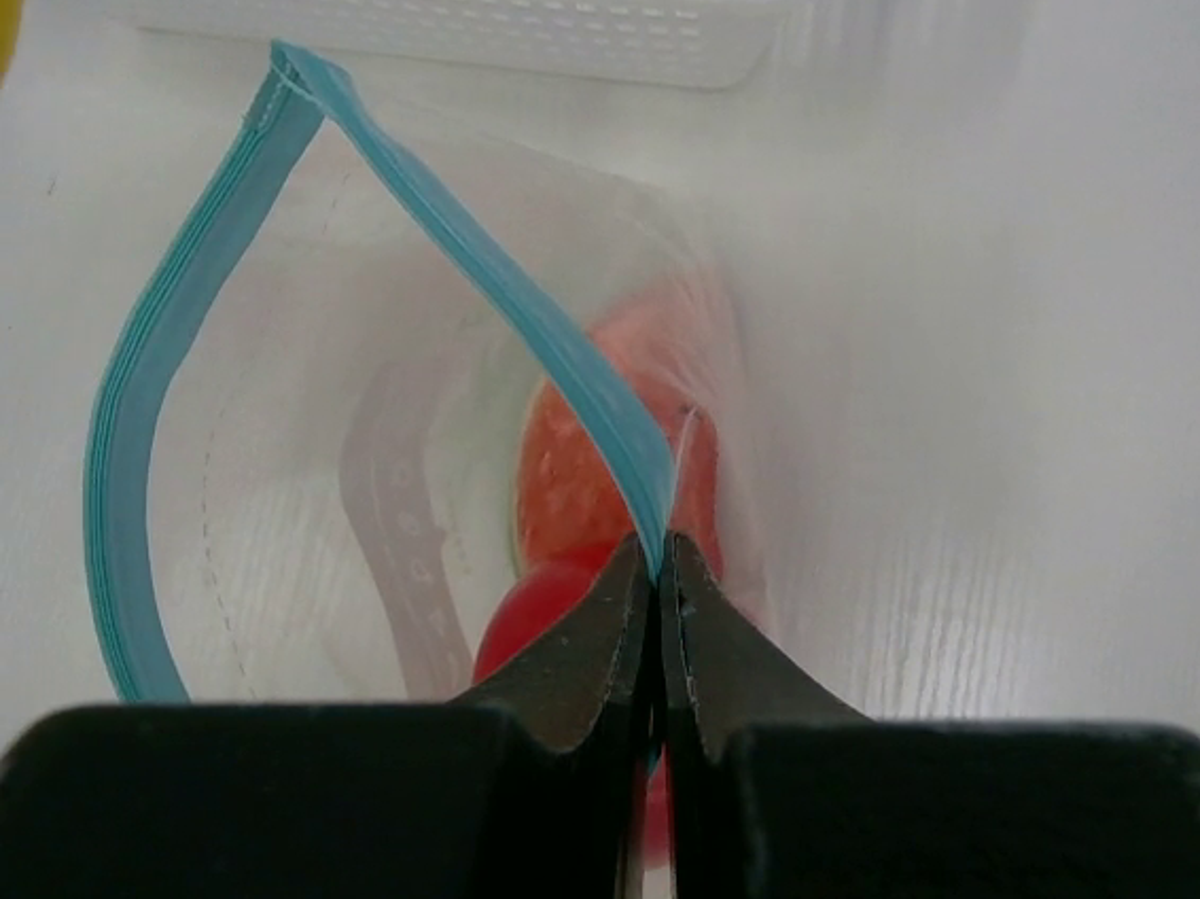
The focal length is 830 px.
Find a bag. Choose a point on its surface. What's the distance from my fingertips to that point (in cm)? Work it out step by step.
Where the fingertips would meet: pixel (657, 548), depth: about 14.9 cm
Bag: pixel (350, 422), depth: about 31.7 cm
Ahead = object depth - fingertip depth = 31.7 - 14.9 = 16.8 cm
Right of the fingertips: about -12.2 cm
Down from the fingertips: about -2.5 cm
Straight-line distance = sqrt(ahead^2 + right^2 + down^2) = sqrt(16.8^2 + (-12.2)^2 + (-2.5)^2) = 20.9 cm
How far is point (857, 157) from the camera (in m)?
0.319
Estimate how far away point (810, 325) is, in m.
0.308
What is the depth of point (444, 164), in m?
0.329
